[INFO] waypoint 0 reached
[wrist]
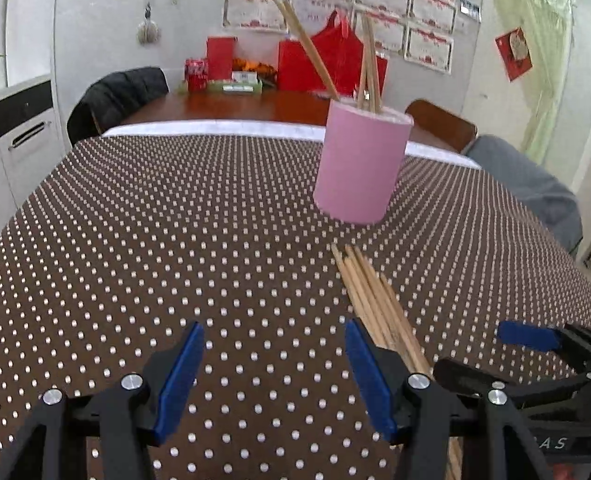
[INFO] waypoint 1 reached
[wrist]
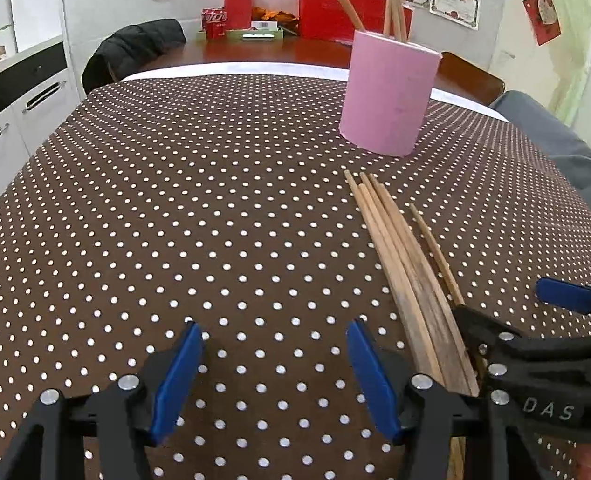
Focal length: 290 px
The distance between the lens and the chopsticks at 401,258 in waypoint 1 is 162 mm.
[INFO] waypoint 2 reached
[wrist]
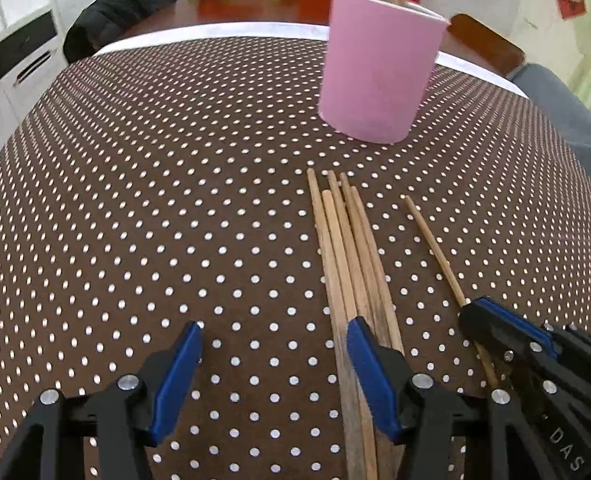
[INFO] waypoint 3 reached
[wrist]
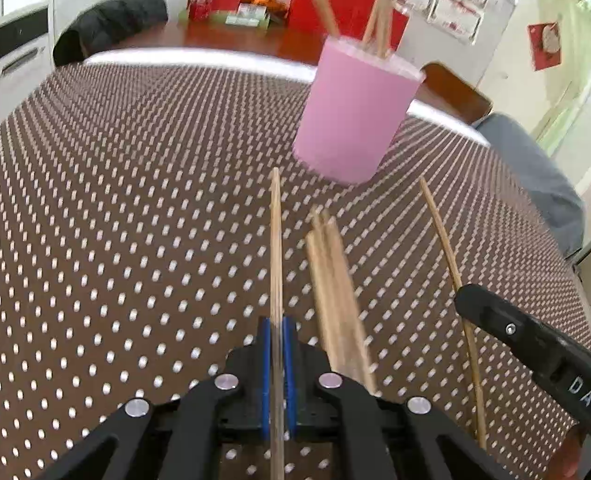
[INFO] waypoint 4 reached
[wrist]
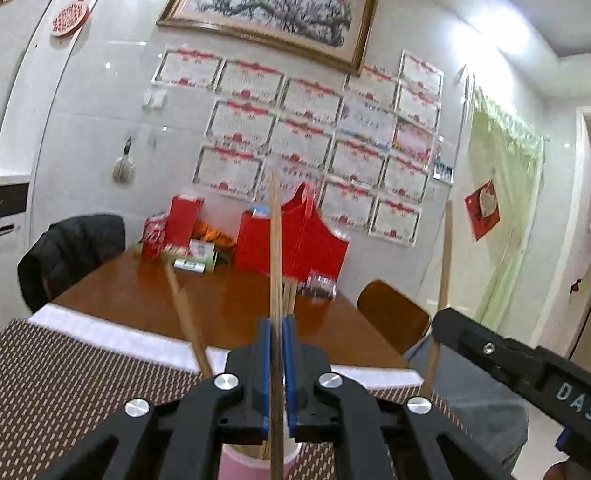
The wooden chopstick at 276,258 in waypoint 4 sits 152 mm from the camera.
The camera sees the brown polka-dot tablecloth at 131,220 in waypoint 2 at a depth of 148 mm.
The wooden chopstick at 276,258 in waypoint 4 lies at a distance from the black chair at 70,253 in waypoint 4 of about 736 mm.
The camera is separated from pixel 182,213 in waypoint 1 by 172 mm.
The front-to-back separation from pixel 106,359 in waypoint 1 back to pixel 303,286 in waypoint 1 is 42 mm.
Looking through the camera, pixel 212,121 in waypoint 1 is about 267 mm away.
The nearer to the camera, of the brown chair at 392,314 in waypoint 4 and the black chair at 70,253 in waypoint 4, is the black chair.
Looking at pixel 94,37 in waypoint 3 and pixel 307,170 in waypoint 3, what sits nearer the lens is pixel 307,170 in waypoint 3.
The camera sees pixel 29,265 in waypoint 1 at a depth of 127 mm.
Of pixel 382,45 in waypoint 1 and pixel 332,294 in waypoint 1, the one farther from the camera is pixel 382,45 in waypoint 1.
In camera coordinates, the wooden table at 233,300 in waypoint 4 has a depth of 740 mm.
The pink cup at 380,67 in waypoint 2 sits 154 mm from the camera.
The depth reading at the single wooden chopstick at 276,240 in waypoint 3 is 160 mm.
